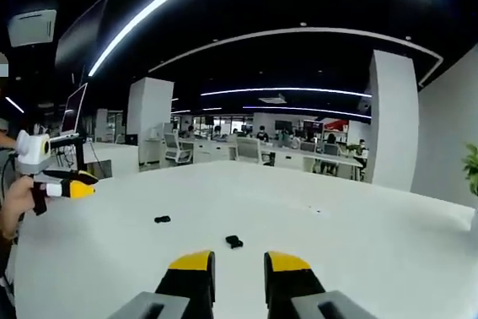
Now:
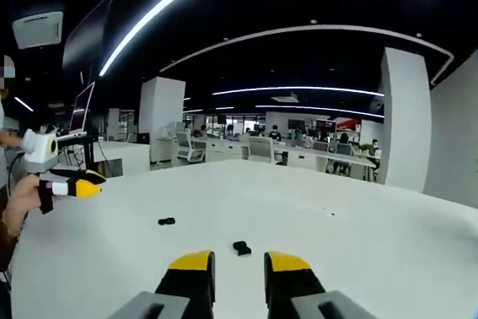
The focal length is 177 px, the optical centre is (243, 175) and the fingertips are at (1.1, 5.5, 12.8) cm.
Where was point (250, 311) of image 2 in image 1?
[249, 311]
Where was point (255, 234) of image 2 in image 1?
[248, 231]
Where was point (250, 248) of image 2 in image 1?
[242, 241]
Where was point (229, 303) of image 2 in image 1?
[229, 302]
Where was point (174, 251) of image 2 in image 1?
[171, 250]
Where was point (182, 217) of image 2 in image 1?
[176, 216]
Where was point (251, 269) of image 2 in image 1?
[249, 266]
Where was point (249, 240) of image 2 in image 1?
[241, 234]
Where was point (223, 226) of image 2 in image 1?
[216, 224]
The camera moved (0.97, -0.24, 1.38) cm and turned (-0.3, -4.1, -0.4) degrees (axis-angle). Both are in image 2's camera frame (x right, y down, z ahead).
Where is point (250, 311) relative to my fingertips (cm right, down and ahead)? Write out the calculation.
Same point in image 1: (249, 311)
Lens distortion: too large to triangulate
Estimated depth ~ 14.6 cm
Right of the camera ~ 0.8 cm
Down from the camera ~ 14.4 cm
Offset = (right, down, depth) - fingertips = (0.8, 14.4, 14.6) - (1.1, 5.5, 12.8) = (-0.3, 8.9, 1.8) cm
Between the fingers? no
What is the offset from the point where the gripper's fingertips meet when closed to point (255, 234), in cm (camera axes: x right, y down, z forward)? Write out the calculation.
Same point in image 1: (248, 231)
Lens distortion: small
With the camera's turn undone = (248, 231) rotated by (0.3, 4.1, 0.4) degrees = (260, 230)
Shift in x = 260 - 255 = 5 px, too small to triangulate
Estimated depth ~ 30.9 cm
Right of the camera ~ 2.3 cm
Down from the camera ~ 10.7 cm
Offset = (right, down, depth) - fingertips = (2.3, 10.7, 30.9) - (1.1, 5.5, 12.8) = (1.2, 5.2, 18.1) cm
Between the fingers? no
